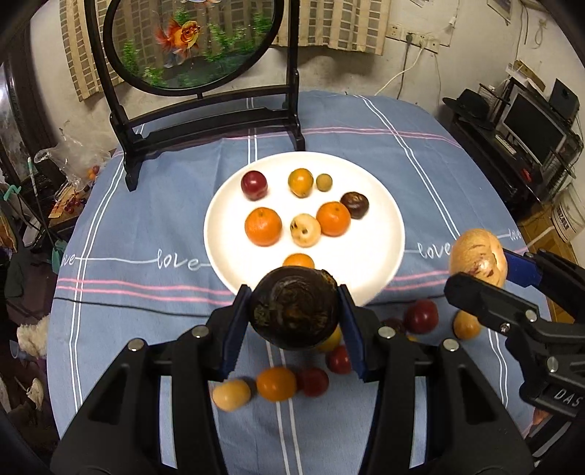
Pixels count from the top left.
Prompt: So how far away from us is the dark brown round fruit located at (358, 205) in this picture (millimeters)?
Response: I'd estimate 291 millimeters.

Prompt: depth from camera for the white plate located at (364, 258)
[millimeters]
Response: Its depth is about 270 millimeters.

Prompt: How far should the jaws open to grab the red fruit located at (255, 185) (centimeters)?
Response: Probably around 3.6 centimeters.

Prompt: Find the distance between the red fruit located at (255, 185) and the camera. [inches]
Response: About 11.7 inches from the camera.

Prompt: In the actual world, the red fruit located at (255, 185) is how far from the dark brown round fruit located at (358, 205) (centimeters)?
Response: approx 14.2 centimeters

